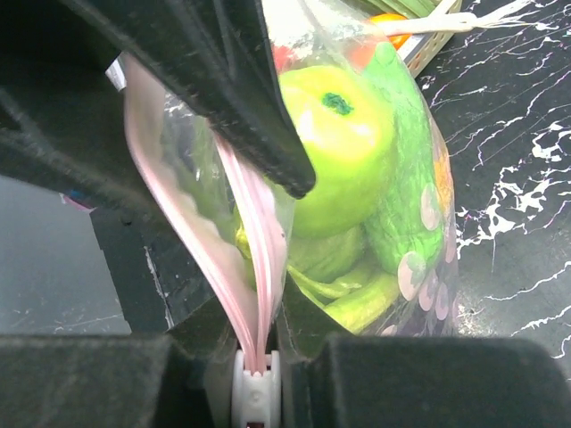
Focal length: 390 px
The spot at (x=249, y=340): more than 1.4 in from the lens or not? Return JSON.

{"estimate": true}

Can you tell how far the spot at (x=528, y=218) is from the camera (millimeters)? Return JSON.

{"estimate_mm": 360}

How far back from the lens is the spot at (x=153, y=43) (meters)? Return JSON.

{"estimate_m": 0.072}

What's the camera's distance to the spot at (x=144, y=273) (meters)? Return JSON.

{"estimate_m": 0.456}

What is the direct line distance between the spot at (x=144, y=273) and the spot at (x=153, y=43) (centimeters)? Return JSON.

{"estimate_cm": 42.4}

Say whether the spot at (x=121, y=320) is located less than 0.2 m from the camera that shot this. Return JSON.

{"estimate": false}

